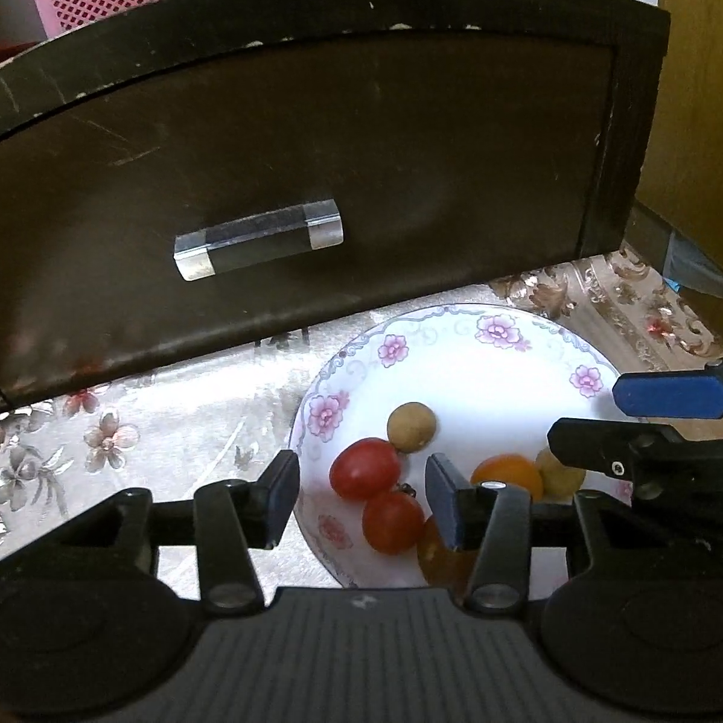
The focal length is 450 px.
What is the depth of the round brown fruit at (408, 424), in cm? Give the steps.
True size ≈ 2.4 cm
Edges: (394, 410), (427, 443)
Apparent size = sqrt((427 - 394)^2 + (443 - 410)^2) = 47 px
Distance from the camera = focal length * true size / apparent size = 450 * 2.4 / 47 = 23.0 cm
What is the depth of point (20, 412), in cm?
25.8
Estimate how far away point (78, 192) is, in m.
0.185
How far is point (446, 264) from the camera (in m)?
0.285
